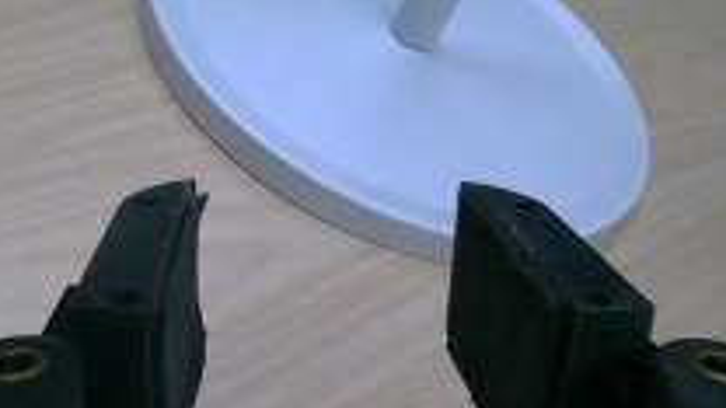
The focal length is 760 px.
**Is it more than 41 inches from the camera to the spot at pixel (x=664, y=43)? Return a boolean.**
false

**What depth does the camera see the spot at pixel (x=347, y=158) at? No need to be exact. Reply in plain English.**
9 inches from the camera.

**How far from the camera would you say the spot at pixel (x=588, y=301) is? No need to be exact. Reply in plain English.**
It's 3 inches away.

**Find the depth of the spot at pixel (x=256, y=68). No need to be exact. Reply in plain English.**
The camera is 10 inches from the spot at pixel (x=256, y=68).

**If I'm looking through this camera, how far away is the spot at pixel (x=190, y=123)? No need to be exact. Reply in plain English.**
It's about 9 inches away.

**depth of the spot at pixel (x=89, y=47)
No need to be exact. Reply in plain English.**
It's about 10 inches away.

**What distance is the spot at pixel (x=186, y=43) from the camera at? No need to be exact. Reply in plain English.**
The camera is 10 inches from the spot at pixel (x=186, y=43).

